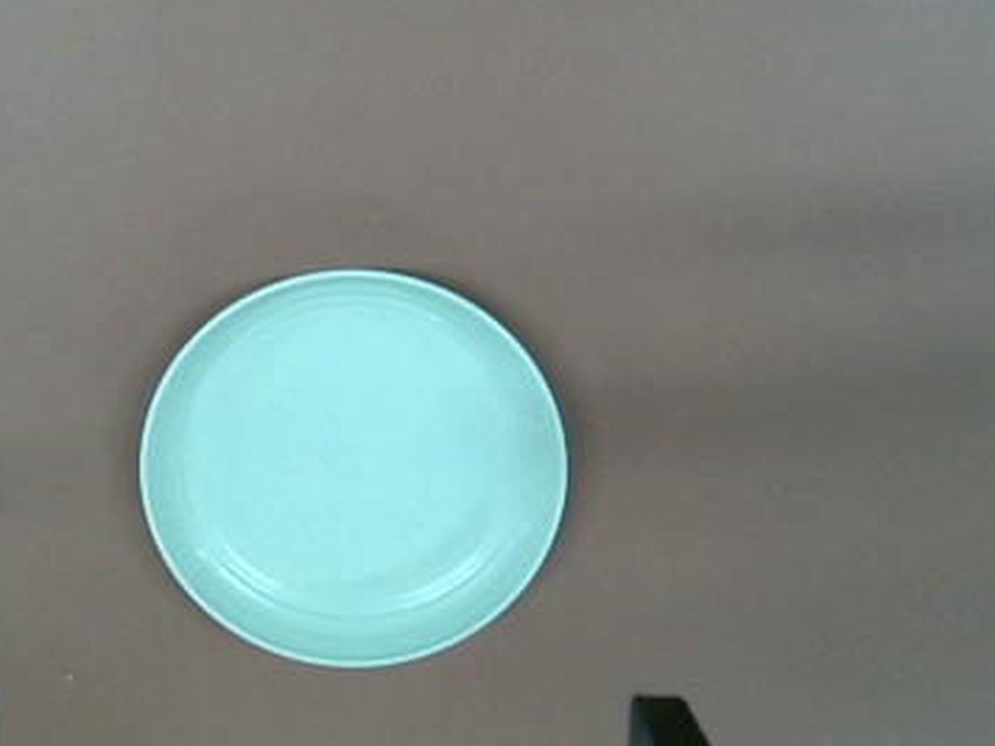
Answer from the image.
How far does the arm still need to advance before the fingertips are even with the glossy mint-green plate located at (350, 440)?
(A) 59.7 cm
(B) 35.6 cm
B
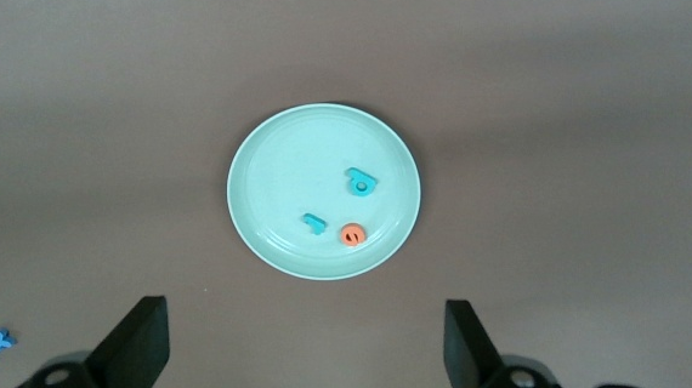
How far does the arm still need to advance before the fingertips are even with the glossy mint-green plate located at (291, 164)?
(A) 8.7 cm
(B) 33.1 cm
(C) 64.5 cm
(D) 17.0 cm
B
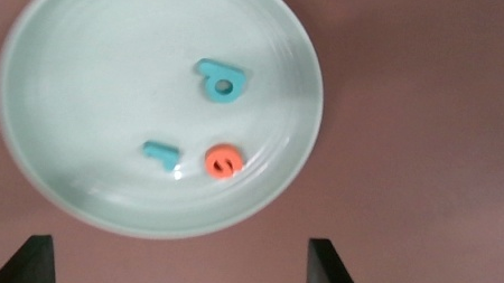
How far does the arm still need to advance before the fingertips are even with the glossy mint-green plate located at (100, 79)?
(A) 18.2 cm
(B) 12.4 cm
B
